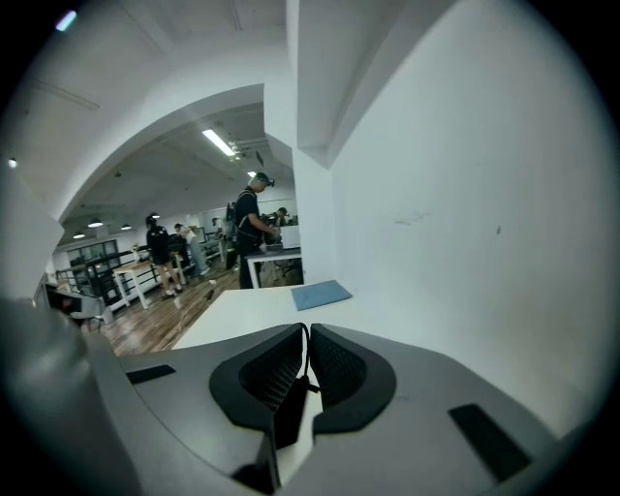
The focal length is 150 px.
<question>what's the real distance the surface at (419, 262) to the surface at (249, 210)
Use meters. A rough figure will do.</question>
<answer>1.60 m</answer>
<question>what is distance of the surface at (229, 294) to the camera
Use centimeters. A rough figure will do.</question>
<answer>60 cm</answer>
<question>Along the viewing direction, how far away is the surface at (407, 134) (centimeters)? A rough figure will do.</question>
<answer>17 cm</answer>
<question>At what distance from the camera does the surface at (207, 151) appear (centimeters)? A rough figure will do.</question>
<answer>281 cm</answer>
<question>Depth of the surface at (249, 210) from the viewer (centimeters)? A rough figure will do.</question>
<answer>149 cm</answer>
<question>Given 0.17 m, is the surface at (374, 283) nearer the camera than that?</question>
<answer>No</answer>
